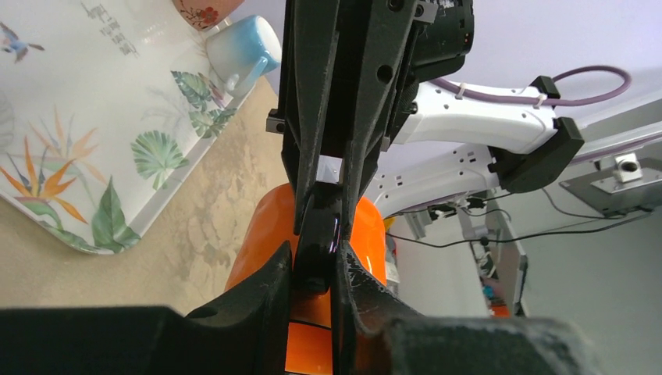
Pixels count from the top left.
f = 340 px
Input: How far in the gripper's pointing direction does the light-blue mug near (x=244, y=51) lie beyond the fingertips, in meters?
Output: 0.403 meters more.
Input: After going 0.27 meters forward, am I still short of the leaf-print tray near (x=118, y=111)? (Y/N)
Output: N
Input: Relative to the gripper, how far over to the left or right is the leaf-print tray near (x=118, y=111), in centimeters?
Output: Roughly 21.7 centimeters left.
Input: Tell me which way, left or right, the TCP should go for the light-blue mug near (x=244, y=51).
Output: That's left.
